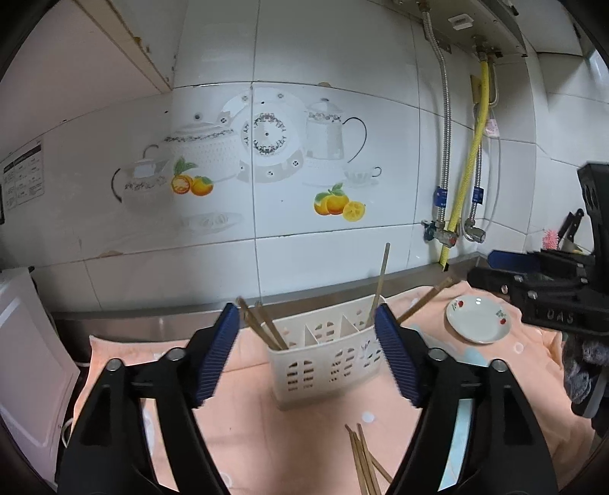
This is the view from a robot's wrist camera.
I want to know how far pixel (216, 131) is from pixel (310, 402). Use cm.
roughly 43.3 centimeters
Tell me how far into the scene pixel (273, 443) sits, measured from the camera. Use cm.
About 23.8 centimeters from the camera.
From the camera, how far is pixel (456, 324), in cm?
44.3 centimeters or so.
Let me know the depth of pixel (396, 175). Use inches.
Somewhere near 16.3 inches.
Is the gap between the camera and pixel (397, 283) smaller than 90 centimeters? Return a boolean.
True
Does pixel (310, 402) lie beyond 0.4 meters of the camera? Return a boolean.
False
